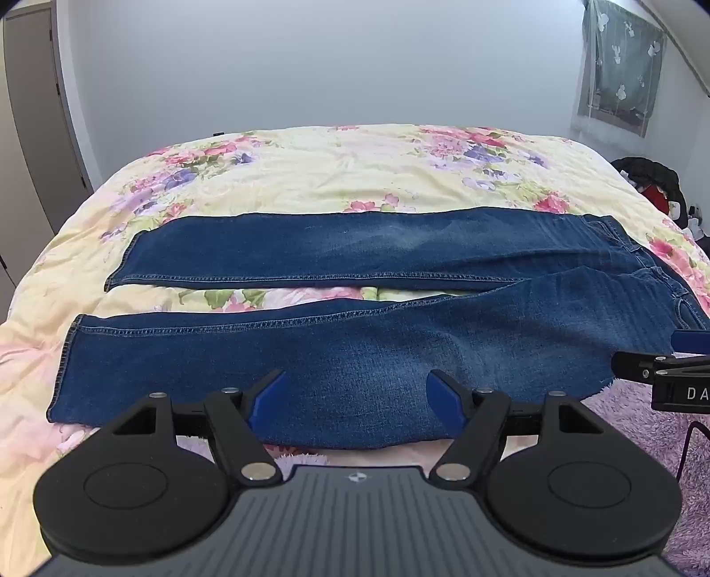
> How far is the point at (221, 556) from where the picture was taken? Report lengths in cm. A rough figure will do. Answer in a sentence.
That's 4 cm.
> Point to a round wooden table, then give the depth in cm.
The camera can't see the round wooden table from here.
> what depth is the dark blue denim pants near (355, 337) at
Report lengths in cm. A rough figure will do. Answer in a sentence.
It's 37 cm away.
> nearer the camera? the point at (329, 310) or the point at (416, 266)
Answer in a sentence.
That's the point at (329, 310).
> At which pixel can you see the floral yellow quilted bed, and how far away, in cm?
(355, 169), 72 cm
